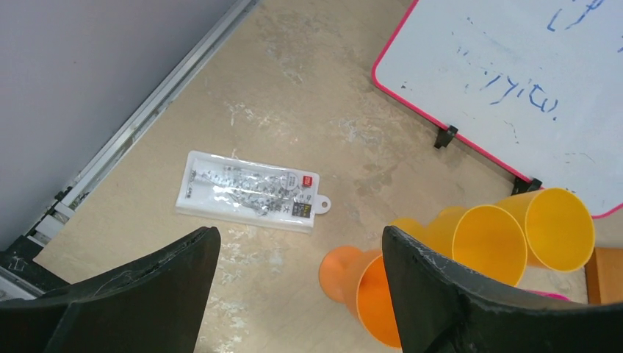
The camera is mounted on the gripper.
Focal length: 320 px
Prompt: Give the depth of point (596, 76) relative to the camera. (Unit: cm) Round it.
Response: I'd estimate 38 centimetres.

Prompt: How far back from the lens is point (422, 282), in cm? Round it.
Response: Its depth is about 10 centimetres.

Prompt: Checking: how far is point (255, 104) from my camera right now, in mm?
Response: Maybe 437 millimetres.

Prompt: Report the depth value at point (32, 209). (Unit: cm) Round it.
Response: Roughly 37 centimetres.

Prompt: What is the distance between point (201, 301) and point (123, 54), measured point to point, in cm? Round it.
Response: Around 34 centimetres, point to point.

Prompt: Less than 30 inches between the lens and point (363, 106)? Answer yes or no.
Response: Yes.

